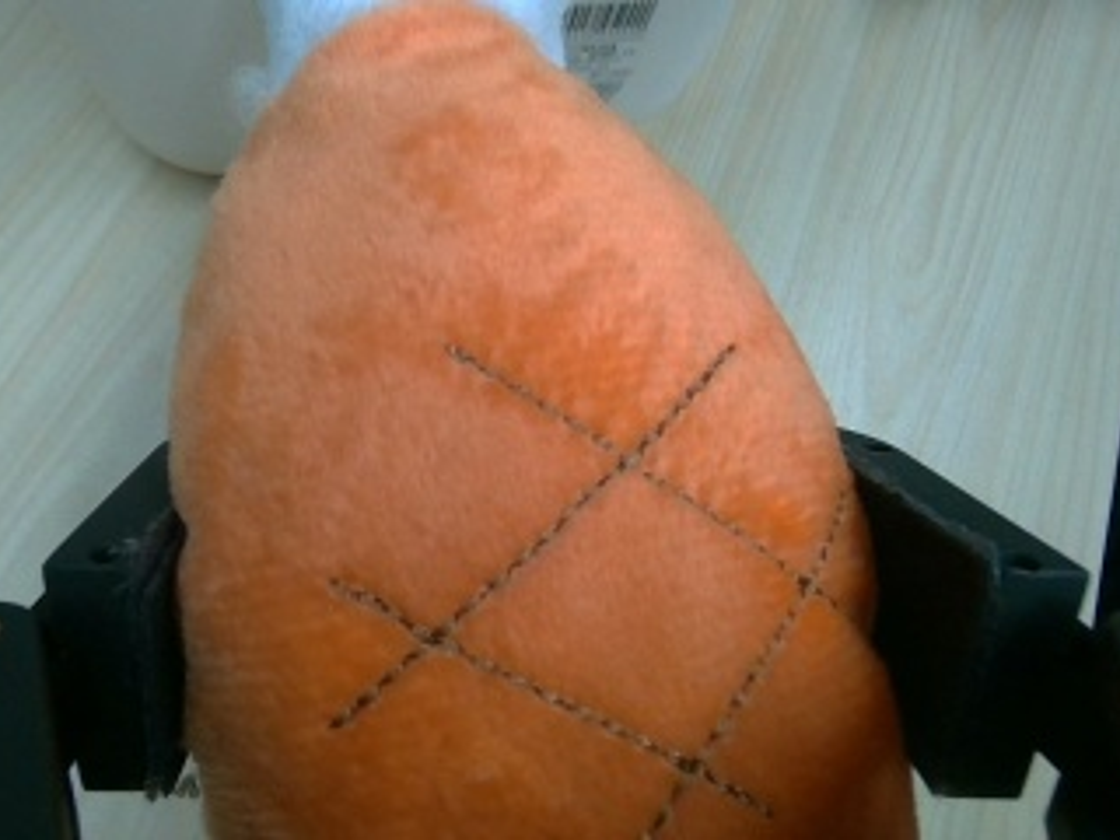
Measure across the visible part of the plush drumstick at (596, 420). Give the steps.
Real size ≈ 6.5 cm
Edges: (173, 420), (831, 420)
Size in pixels = 831 - 173 = 658 px
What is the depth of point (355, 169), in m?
0.07
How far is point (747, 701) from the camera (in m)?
0.07
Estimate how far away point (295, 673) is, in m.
0.06
